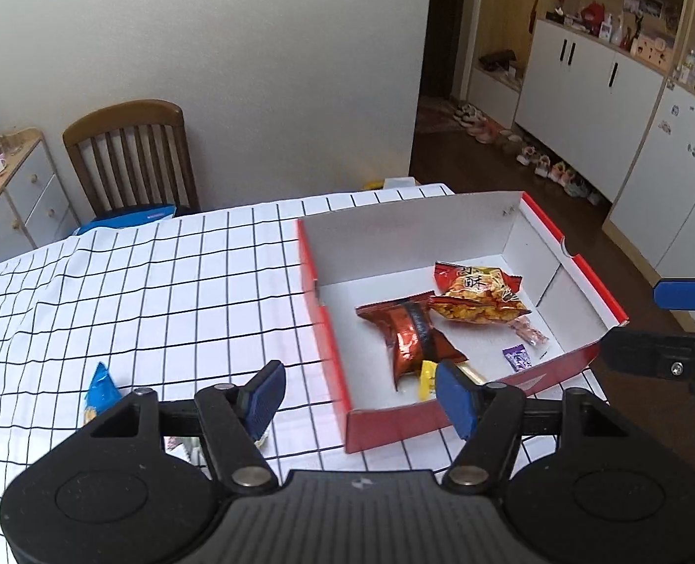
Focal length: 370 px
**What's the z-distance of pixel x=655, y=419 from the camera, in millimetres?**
About 988 mm.

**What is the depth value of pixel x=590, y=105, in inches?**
I'd estimate 60.5 in.

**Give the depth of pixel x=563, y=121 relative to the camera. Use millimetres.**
About 1779 mm.

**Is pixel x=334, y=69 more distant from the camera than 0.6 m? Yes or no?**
yes

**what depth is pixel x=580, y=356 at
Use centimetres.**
It's roughly 28.4 cm from the lens.

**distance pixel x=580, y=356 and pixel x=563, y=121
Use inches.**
Straight line: 83.0 in.

